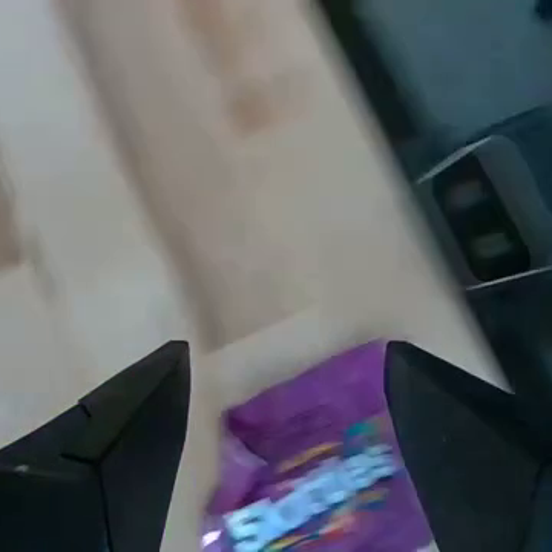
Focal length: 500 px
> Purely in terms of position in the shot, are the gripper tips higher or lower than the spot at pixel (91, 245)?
lower
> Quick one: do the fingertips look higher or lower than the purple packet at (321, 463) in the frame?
higher
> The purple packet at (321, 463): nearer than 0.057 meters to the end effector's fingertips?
nope
